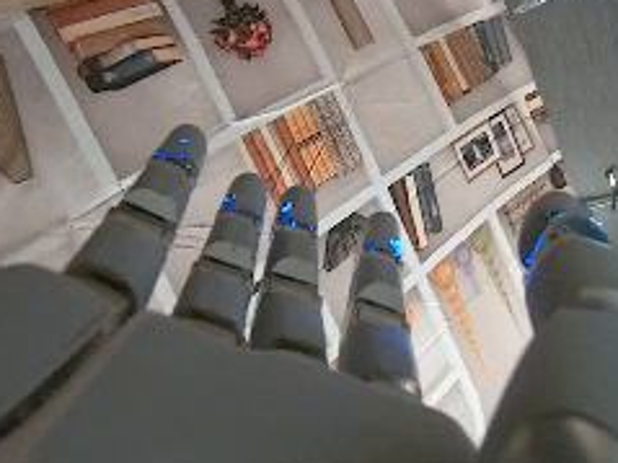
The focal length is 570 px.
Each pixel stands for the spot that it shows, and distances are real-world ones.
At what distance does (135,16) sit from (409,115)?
0.443 m

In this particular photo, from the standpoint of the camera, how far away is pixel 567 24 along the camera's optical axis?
2.019 m

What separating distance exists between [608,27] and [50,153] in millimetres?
1971

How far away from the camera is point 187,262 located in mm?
657

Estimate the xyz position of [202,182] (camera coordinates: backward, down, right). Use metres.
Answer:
(-0.681, -0.054, -0.124)

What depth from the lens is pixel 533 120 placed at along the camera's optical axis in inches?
43.50

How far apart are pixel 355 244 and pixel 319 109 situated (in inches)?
7.17

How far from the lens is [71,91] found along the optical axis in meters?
0.607

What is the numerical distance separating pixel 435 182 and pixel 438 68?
192mm

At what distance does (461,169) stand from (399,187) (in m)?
0.155

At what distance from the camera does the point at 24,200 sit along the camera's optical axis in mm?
570

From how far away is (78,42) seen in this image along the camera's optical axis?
0.616 meters

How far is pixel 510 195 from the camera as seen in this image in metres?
1.028

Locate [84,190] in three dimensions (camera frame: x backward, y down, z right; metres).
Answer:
(-0.603, -0.040, -0.232)

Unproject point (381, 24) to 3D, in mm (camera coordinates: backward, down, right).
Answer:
(-910, -307, 117)

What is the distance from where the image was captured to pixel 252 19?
759 millimetres

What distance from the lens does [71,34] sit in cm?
61.3

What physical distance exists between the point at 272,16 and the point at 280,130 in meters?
0.151
